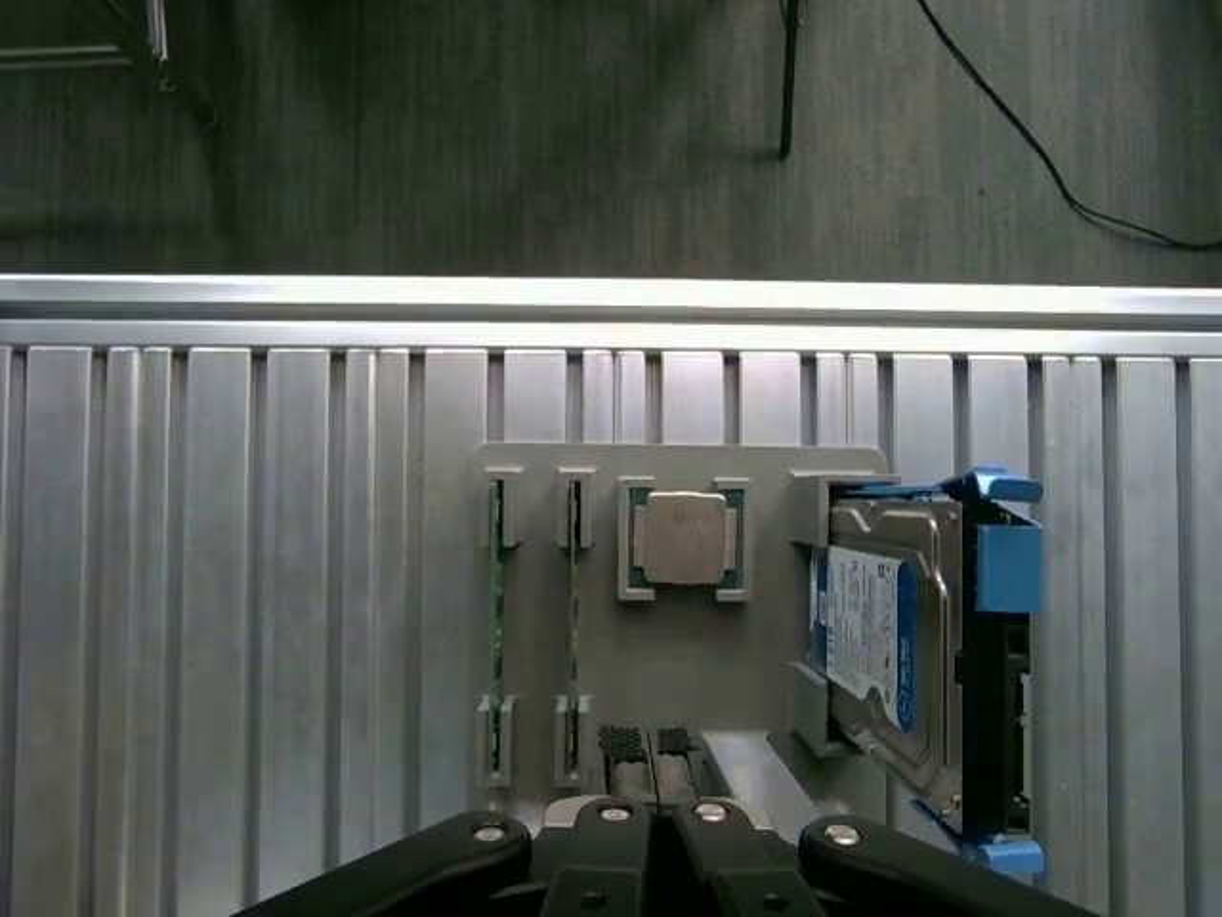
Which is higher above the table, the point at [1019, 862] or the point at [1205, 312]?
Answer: The point at [1019, 862]
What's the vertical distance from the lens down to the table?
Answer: ~38.1 cm
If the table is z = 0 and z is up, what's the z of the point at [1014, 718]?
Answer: ~15.5 cm
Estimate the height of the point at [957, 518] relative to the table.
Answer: ~15.3 cm
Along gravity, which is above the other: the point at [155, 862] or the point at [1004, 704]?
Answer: The point at [1004, 704]
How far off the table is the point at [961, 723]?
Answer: ~15.6 cm
